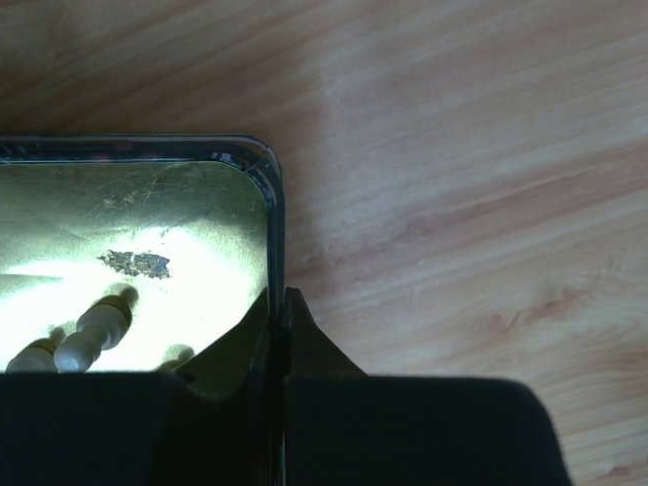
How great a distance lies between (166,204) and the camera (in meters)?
0.139

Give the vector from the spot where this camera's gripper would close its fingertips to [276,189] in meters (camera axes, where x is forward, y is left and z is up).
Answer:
(0.002, 0.002, 0.037)

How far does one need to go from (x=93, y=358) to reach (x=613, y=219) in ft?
0.637

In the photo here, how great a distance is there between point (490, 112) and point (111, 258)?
5.44 inches

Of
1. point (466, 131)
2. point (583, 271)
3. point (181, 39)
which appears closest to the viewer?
point (181, 39)

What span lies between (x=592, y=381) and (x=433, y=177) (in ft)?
0.430

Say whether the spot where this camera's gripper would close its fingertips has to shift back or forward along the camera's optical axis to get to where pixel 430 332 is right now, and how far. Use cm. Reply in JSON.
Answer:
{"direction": "forward", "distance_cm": 3.9}

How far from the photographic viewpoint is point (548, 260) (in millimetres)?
178

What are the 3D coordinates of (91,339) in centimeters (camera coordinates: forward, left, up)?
(13.4, 7.4, -3.1)

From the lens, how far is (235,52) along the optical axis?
135 mm

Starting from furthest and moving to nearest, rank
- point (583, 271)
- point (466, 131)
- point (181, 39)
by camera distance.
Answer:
1. point (583, 271)
2. point (466, 131)
3. point (181, 39)

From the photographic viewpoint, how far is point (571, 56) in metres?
0.146

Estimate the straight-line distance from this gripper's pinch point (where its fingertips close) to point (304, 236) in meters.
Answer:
0.027

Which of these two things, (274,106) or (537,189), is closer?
(274,106)

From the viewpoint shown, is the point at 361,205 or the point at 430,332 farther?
the point at 430,332

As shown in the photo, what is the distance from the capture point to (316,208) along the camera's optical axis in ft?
0.522

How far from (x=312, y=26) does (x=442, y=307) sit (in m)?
0.117

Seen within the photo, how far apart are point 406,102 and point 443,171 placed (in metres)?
0.029

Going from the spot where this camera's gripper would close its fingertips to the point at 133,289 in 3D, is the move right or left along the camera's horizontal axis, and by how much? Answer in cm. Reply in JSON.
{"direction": "left", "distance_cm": 5.2}

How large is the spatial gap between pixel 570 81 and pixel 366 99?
6.9cm

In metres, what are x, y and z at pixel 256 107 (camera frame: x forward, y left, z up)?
(0.142, 0.022, 0.045)

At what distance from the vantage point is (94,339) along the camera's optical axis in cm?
13.5

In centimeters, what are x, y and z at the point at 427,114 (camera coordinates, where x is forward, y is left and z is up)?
(14.9, -3.5, 4.3)

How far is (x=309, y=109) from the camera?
144mm

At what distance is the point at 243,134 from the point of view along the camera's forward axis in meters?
0.145

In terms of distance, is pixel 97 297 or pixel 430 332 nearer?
pixel 97 297

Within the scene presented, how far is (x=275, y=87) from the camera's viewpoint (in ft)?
0.460
